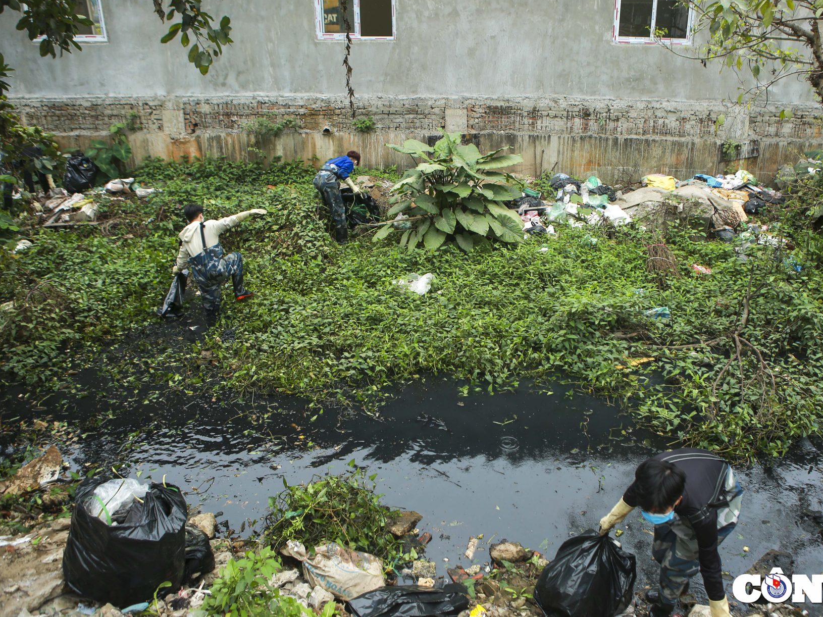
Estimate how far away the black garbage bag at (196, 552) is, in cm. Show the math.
Edges: (189, 525), (186, 581)
Real span ≈ 29.5 cm
Apparent span = √((189 - 186)² + (581 - 525)²) = 56 px
Focal length ≈ 530 px
Distance from the camera = focal length × real span / apparent span = 530 × 29.5 / 56 = 279.2 cm
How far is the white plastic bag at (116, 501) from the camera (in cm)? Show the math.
Edges: (133, 478), (95, 517)
Real span ≈ 25.8 cm
Apparent span = √((133 - 95)² + (517 - 478)²) = 54 px
Distance from the camera = focal length × real span / apparent span = 530 × 25.8 / 54 = 253.2 cm
